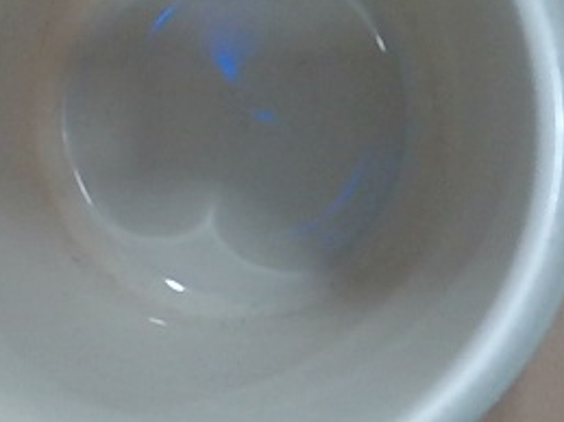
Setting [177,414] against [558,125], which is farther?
[177,414]

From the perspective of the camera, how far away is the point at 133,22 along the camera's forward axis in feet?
0.578

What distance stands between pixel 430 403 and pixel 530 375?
0.311ft

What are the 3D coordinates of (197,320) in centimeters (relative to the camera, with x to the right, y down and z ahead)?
(-1.7, 2.2, 17.3)

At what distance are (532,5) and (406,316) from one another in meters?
0.059

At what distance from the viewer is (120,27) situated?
6.93 inches

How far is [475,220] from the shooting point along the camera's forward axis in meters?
0.129

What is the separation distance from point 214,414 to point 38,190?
2.58 inches

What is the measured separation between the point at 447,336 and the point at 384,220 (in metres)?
0.072

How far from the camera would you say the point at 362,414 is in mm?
110

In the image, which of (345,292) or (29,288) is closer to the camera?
(29,288)

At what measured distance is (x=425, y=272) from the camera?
0.477 feet

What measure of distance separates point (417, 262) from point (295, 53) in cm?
5.3

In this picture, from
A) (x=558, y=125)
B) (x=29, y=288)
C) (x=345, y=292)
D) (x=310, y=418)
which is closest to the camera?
(x=558, y=125)

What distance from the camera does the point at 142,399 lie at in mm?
128

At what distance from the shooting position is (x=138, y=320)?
161 millimetres

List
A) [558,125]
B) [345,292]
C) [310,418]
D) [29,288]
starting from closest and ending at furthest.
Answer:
[558,125]
[310,418]
[29,288]
[345,292]

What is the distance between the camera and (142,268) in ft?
0.592

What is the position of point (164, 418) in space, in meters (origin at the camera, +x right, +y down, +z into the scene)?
(-0.017, 0.030, 0.123)

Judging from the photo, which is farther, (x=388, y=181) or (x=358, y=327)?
(x=388, y=181)

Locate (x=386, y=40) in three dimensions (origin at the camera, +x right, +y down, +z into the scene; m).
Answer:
(0.022, -0.036, 0.176)

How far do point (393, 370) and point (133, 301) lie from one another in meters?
0.069

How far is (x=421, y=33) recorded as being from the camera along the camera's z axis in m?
0.159
